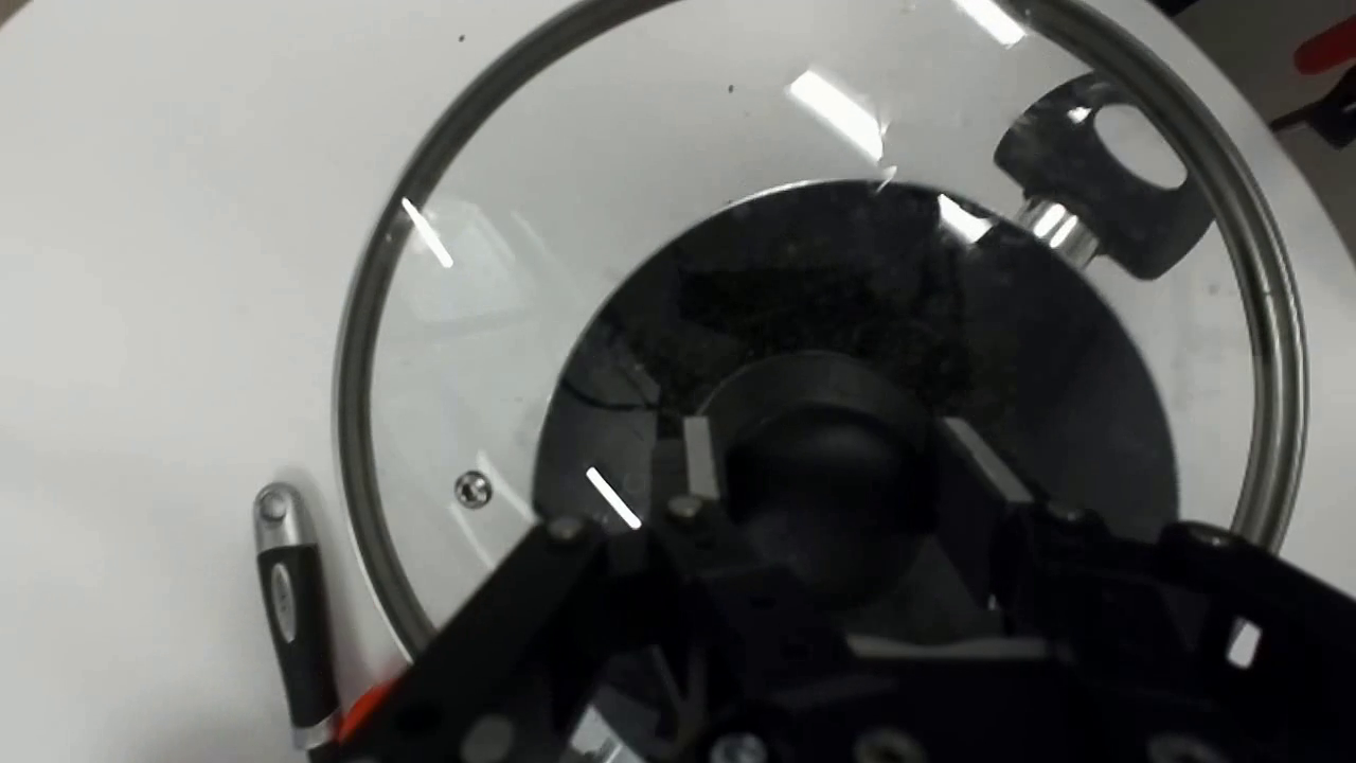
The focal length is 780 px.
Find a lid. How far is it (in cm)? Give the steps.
Pixel: (869, 208)
Opposite edges: (342, 345), (1273, 231)
Size in pixels = √((1273 - 342)² + (345 - 231)²) = 938 px
Real size ≈ 24.1 cm
Distance = focal length × real size / size in pixels = 780 × 24.1 / 938 = 20.0 cm
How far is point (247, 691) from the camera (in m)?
0.411
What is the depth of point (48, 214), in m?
0.408
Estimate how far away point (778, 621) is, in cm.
9.4
